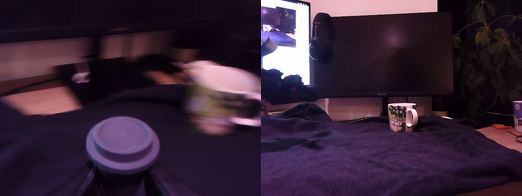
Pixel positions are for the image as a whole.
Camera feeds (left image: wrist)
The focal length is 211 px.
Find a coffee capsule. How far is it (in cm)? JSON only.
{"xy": [123, 143], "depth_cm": 9.5}
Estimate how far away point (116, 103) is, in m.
0.343
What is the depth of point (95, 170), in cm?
10.6
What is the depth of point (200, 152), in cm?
28.0
